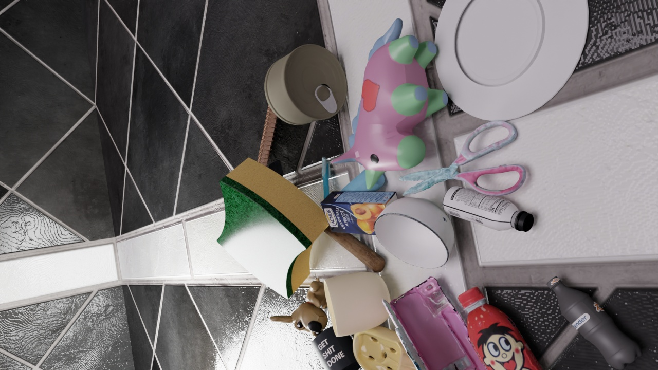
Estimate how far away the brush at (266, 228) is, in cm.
89.8
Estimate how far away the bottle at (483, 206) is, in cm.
60.5
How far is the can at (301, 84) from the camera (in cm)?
82.2
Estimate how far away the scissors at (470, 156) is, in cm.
62.4
